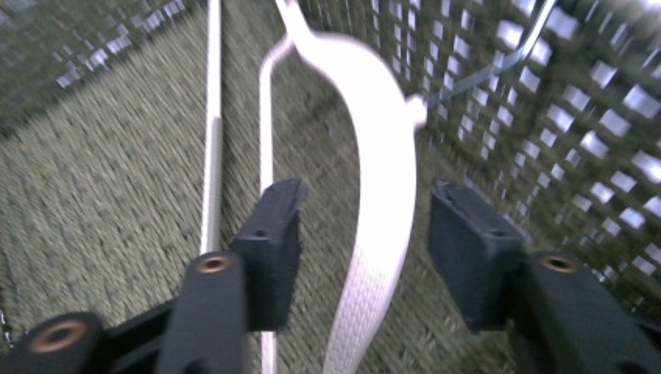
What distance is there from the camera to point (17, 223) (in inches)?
8.52

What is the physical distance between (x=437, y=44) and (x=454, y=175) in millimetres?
75

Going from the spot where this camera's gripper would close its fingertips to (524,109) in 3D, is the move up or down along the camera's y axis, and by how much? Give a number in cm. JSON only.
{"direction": "up", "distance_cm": 3.3}

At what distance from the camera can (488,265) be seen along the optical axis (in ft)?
0.225

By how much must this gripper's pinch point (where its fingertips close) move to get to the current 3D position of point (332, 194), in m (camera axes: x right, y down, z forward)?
(-0.009, -0.002, 0.075)

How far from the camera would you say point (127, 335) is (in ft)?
0.204

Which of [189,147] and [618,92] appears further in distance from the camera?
[189,147]

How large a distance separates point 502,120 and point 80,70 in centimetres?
28.2

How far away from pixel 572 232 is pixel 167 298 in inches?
7.79

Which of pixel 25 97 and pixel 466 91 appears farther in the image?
pixel 25 97

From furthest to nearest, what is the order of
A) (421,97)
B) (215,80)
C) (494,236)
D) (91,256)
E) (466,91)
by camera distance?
1. (215,80)
2. (91,256)
3. (421,97)
4. (466,91)
5. (494,236)

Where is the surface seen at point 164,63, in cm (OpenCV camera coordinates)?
(-12.0, -9.0, 24.4)

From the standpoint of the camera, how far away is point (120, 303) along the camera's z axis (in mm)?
186

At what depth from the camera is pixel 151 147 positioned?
8.64 inches

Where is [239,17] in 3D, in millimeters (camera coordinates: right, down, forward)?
(-67, -125, 249)

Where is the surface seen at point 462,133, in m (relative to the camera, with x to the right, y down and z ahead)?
(0.063, -0.025, 0.160)

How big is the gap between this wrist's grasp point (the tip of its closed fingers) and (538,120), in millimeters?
67

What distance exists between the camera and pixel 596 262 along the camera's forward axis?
136 mm

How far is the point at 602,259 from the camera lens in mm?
133

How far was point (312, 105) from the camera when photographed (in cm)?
21.1

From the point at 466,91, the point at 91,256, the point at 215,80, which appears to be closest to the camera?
the point at 466,91

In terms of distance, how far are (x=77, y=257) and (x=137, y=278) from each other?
4.5cm

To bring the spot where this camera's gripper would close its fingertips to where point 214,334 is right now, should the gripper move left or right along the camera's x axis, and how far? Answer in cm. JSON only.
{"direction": "left", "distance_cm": 2.8}

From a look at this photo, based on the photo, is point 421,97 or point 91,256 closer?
point 421,97

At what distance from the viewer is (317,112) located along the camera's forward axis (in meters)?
0.208

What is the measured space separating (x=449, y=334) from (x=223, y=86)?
200 millimetres

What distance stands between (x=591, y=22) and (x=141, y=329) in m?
0.119
